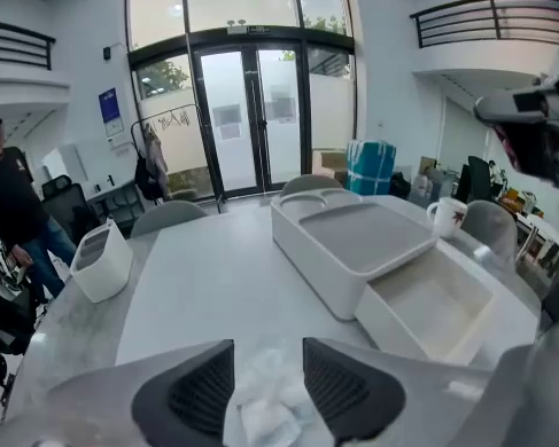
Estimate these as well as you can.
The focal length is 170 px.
Operator: Looking at this photo, would you say pixel (121,198) is nearer to the camera than the box at (323,269)? Return a boolean.
Robot: false
Operator: How far does the camera sit from pixel (335,124) in millimetres? Number only.
Robot: 2728
Operator: So is pixel (249,253) further from the camera than 230 mm, would you say? Return a boolean.
Robot: true
Operator: From the camera's viewpoint, is pixel (270,179) closer in than pixel (108,245)? Return a boolean.
Robot: false
Operator: In this picture, how far from the camera is pixel (413,242) in millimetres? Number only.
Robot: 212
Operator: How far back from the lens is pixel (259,285) in millimetres? Number only.
Robot: 261
Operator: What's the 3D distance pixel (335,124) to the box at (323,269) in millimetres? Number only.
Robot: 3176
Operator: From pixel (121,198), how far is pixel (259,285) in millimetres? Number only.
Robot: 2834
